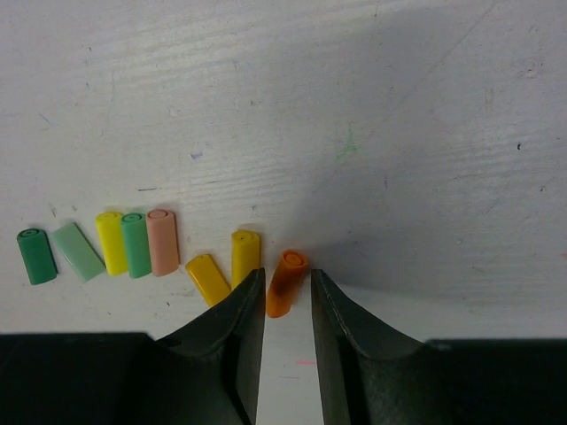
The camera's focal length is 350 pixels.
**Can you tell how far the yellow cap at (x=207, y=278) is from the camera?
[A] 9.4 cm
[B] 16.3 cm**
[B] 16.3 cm

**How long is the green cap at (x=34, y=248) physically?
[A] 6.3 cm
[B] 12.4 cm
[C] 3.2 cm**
[C] 3.2 cm

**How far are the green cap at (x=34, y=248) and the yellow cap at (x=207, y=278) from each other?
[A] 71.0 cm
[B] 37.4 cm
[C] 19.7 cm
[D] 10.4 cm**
[D] 10.4 cm

